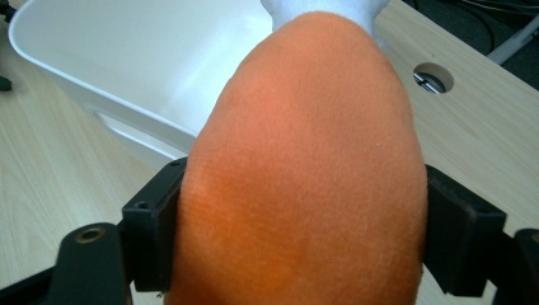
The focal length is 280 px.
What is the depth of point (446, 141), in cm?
29.9
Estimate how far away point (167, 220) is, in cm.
6.7
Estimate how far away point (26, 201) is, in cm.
26.4
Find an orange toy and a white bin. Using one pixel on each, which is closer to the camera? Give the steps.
Orange toy: pixel (301, 212), depth ≈ 5.9 cm
White bin: pixel (143, 57), depth ≈ 26.2 cm
Depths: 5.9 < 26.2
Answer: orange toy
